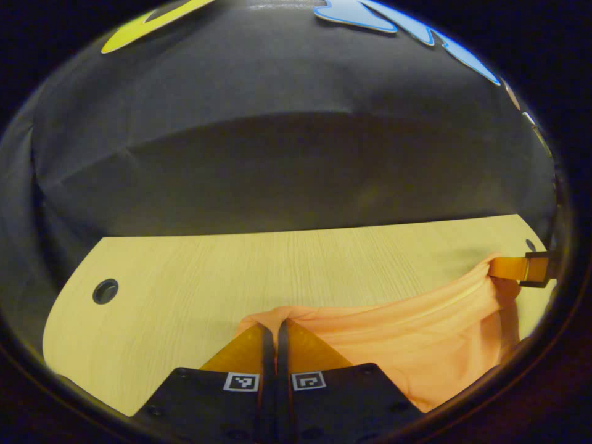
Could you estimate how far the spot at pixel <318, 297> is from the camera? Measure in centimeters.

20.8 cm

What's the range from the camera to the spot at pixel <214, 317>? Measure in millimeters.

176 mm

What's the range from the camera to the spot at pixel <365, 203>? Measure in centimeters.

29.2 cm

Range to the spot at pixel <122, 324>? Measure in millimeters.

136 mm

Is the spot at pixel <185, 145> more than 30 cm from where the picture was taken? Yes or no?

no

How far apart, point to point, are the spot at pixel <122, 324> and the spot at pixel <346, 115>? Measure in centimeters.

41.0 cm

